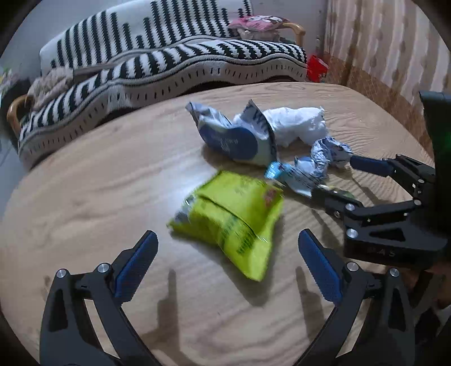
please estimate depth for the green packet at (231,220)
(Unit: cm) About 10.8 cm.
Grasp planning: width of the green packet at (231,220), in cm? I'd put it at 6.8 cm.
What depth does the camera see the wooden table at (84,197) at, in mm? Around 167 mm.
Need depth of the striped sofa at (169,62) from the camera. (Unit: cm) Its depth is about 52.7 cm.
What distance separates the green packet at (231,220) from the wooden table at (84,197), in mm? My estimate is 194 mm.
